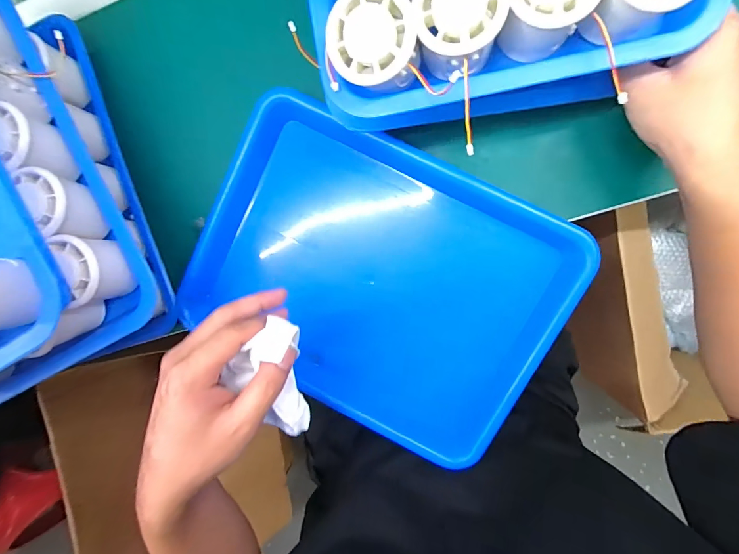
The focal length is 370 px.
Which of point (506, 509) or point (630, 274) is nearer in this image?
point (506, 509)

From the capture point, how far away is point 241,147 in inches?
14.04

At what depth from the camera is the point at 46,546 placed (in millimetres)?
1382

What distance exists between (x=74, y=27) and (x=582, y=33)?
1.538 ft

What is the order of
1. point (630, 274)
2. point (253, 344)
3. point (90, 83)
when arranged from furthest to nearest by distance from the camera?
point (630, 274) → point (90, 83) → point (253, 344)

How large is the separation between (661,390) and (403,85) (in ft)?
2.18

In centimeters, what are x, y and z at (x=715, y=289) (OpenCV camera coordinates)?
(25.5, 1.0, 27.6)

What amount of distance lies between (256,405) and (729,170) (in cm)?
34.6

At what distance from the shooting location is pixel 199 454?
234 mm

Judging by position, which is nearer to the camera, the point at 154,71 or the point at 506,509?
the point at 506,509

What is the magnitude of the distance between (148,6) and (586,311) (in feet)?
2.51

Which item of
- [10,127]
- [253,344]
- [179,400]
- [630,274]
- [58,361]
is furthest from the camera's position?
[630,274]

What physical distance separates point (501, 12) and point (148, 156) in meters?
0.37

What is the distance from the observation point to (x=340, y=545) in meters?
0.31

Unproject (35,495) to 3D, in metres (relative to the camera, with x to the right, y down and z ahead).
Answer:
(-0.796, 0.523, 0.894)

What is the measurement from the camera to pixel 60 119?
0.32m

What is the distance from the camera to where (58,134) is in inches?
12.69

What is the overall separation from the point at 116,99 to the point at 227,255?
0.640 ft

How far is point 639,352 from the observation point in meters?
0.62

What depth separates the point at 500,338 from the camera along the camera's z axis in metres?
0.36

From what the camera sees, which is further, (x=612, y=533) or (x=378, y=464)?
(x=378, y=464)

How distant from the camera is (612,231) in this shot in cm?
61.8

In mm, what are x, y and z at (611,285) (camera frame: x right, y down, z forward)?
(410, 14, 634)
